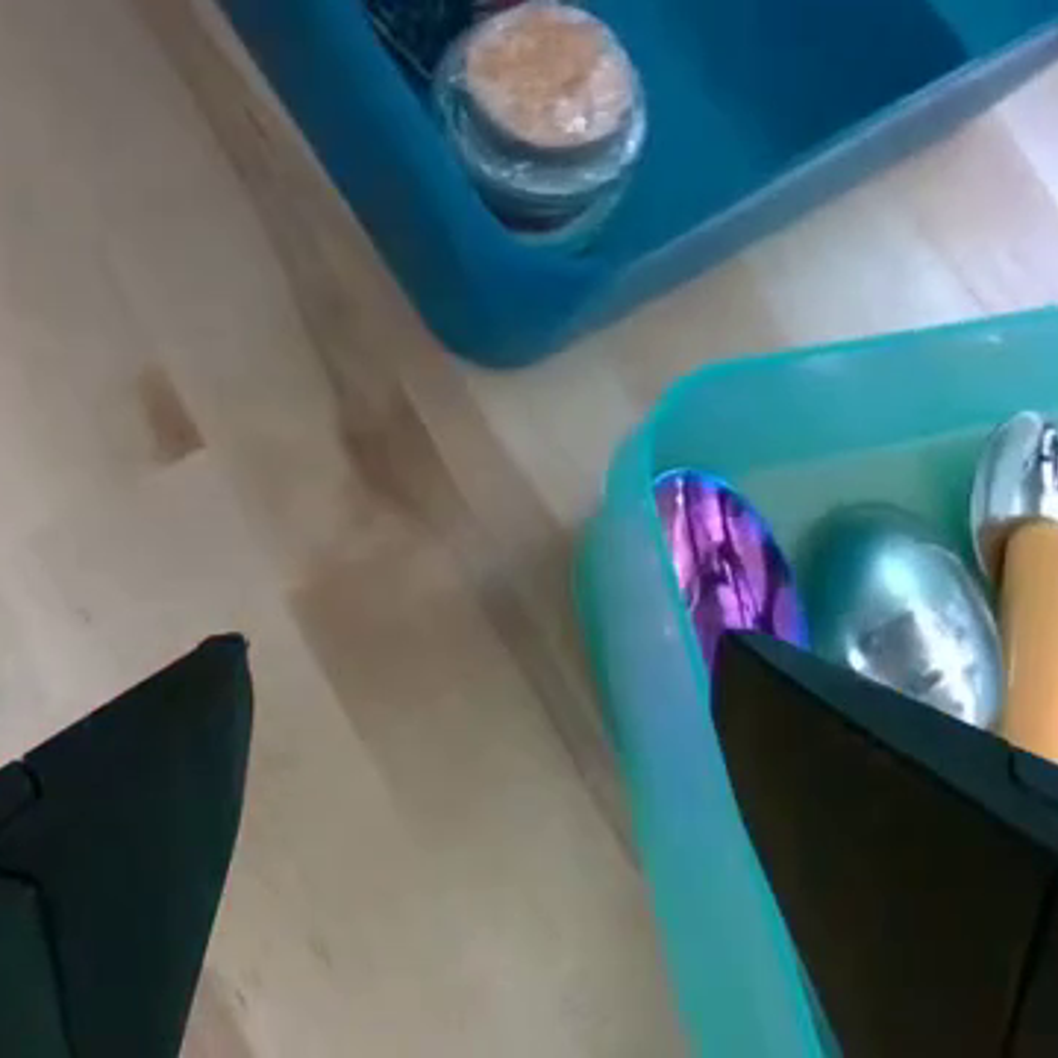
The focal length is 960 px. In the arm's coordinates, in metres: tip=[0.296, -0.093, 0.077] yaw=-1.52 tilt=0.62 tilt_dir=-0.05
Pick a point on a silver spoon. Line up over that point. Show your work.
Silver spoon: at (1024, 486)
Spot straight below the gripper: (433, 729)
Error right in the picture: about 0.126 m
Error up in the picture: about 0.051 m
Picture right, in the arm's axes = (cos(yaw), sin(yaw)) = (cos(-1.52), sin(-1.52)) = (0.051, -0.999)
Picture up, in the arm's axes = (-sin(yaw), cos(yaw)) = (0.999, 0.051)
Move = error right * picture right + error up * picture up = 0.126 * (0.051, -0.999) + 0.051 * (0.999, 0.051) = (0.057, -0.123) m
Target = tip + move = (0.296, -0.093) + (0.057, -0.123) = (0.353, -0.216) m
Distance to move = sqrt(0.057^2 + (-0.123)^2) = 0.136 m
Lined up already (within 0.02 m)? 0.136 >= 0.02, so no
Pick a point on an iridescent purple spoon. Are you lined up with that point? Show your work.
Iridescent purple spoon: at (724, 548)
Spot straight below the gripper: (433, 729)
Error right in the picture: about 0.051 m
Error up in the picture: about 0.030 m
Picture right, in the arm's axes = (cos(yaw), sin(yaw)) = (cos(-1.52), sin(-1.52)) = (0.051, -0.999)
Picture up, in the arm's axes = (-sin(yaw), cos(yaw)) = (0.999, 0.051)
Move = error right * picture right + error up * picture up = 0.051 * (0.051, -0.999) + 0.030 * (0.999, 0.051) = (0.033, -0.049) m
Target = tip + move = (0.296, -0.093) + (0.033, -0.049) = (0.329, -0.142) m
Distance to move = sqrt(0.033^2 + (-0.049)^2) = 0.059 m
Lined up (within 0.02 m)? 0.059 >= 0.02, so no
